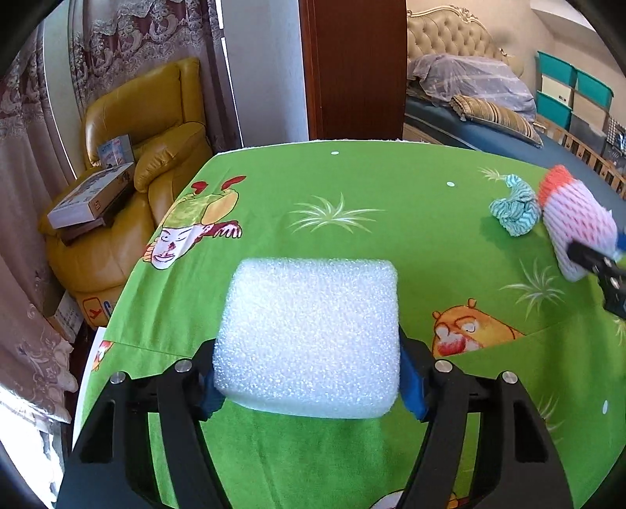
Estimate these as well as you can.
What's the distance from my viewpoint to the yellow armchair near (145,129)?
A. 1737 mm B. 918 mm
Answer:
B
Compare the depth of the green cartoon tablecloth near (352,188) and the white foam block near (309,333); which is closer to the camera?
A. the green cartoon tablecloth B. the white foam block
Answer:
B
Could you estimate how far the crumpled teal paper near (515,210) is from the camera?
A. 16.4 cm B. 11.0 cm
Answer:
A
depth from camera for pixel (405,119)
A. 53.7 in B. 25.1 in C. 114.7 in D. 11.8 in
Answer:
A
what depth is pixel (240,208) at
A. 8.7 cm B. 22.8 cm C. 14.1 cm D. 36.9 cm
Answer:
B
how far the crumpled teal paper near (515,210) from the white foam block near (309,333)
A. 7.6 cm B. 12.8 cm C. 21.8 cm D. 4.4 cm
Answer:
C
